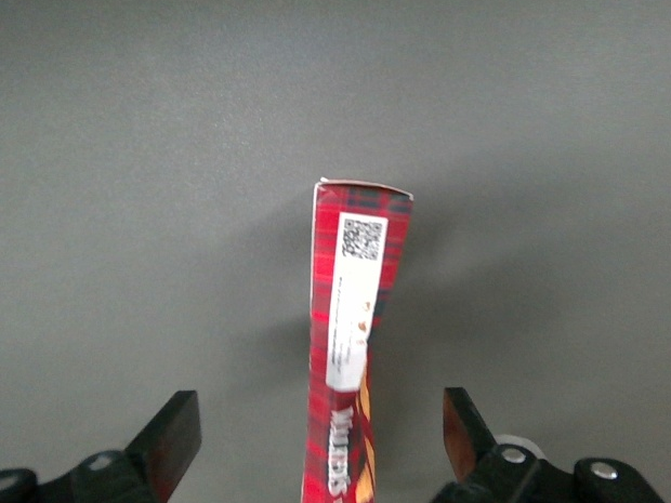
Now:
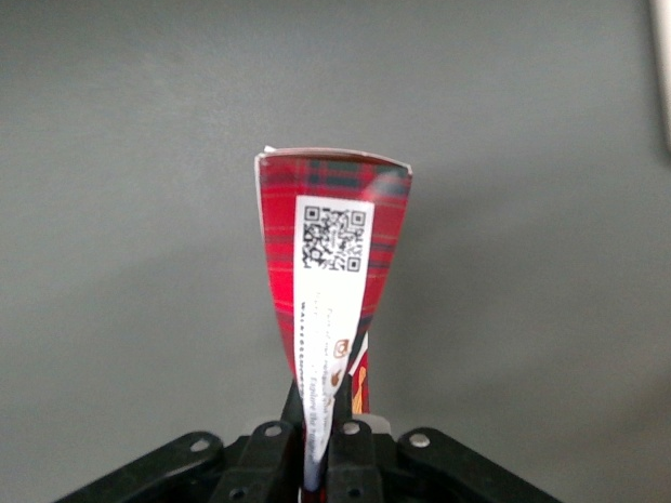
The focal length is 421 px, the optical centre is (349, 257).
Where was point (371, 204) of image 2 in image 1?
moved
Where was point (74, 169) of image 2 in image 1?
[54, 190]
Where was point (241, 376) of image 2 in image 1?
[261, 446]
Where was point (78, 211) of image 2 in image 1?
[60, 242]
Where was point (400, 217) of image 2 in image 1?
moved
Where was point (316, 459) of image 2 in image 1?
moved
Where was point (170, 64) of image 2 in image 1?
[173, 56]
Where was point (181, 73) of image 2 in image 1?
[187, 67]
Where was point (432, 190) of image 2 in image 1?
[504, 213]
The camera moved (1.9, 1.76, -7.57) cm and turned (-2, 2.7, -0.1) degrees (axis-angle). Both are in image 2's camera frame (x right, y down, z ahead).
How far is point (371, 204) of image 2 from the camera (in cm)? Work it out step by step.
Same point in image 1: it moved, so can't triangulate
Depth ≈ 11.1 cm
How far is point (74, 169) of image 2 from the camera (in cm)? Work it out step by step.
Same point in image 1: (54, 190)
Lens distortion: small
Without the rotation = (54, 190) rotated by (2, -2.7, 0.1) degrees = (21, 172)
Disparity in x = 21 − 74 = -53 px
Pixels from centre = 21 − 349 = -328 px
Depth = (focal length × move right − pixels from centre × move ahead) / disparity = (421 × 1.9 − (-328) × (-7.57)) / (-53) = (799.9 − 2482.96) / (-53) = -1683.06 / (-53) = 31.8 cm
